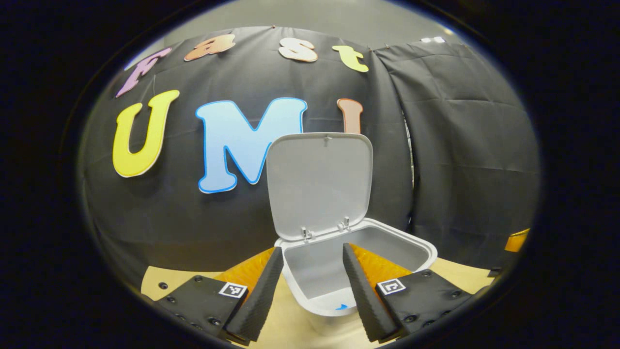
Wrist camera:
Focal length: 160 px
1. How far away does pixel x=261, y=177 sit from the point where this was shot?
around 18.7 in
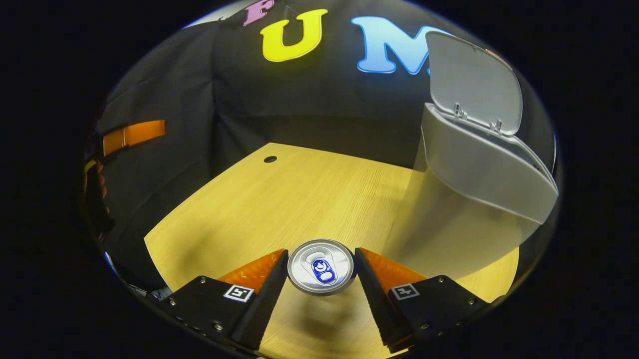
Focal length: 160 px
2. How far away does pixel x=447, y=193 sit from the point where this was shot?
around 3.7 in
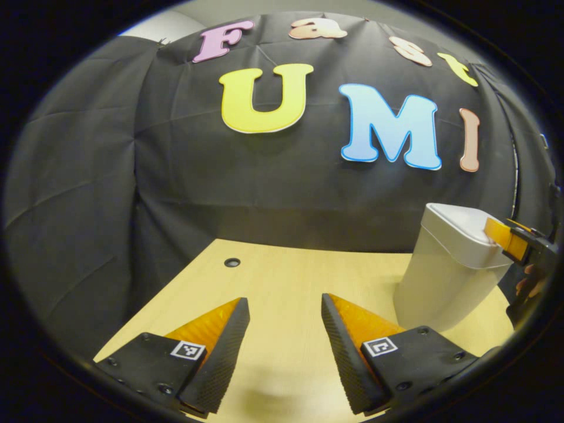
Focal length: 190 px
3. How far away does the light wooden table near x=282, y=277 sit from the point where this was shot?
around 20.8 in
